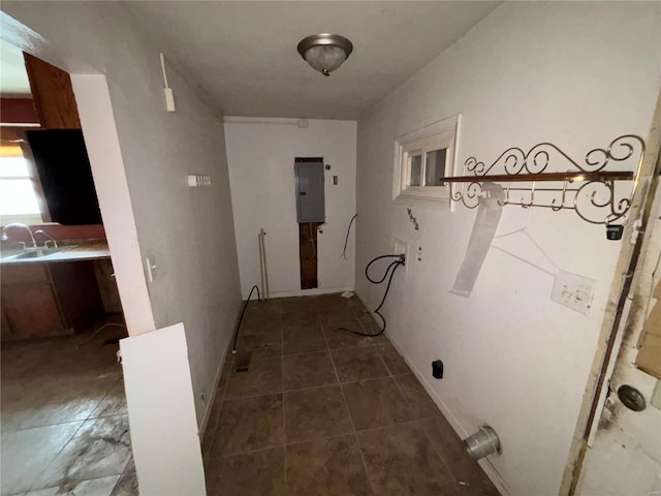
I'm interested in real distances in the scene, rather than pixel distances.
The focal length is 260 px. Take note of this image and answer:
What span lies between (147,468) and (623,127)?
2253 mm

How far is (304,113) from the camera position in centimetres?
290

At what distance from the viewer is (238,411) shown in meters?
1.83

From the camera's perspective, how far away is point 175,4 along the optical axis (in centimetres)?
108

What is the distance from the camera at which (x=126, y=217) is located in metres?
1.02

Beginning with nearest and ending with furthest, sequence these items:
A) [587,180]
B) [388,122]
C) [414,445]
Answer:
[587,180]
[414,445]
[388,122]

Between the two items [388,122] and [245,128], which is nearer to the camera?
[388,122]

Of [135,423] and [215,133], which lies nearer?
[135,423]

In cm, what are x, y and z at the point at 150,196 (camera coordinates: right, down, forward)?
(-84, -24, 120)

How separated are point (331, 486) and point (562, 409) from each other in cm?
117

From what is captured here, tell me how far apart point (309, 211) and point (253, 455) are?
8.42 ft

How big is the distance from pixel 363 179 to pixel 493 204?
2.10 m

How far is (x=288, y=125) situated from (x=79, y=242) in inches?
109

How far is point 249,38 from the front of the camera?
1.37 m

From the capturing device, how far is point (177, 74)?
1677 mm

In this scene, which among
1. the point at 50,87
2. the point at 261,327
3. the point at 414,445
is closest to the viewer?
the point at 50,87

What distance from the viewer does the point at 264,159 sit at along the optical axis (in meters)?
3.23

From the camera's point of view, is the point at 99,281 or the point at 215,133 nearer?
the point at 215,133

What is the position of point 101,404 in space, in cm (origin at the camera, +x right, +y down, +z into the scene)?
(-168, 115, 188)

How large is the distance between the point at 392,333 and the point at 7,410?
2.99m

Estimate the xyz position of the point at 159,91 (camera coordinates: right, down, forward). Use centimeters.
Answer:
(-93, -85, 139)

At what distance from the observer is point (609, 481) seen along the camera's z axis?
854mm

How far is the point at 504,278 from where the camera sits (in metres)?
1.25
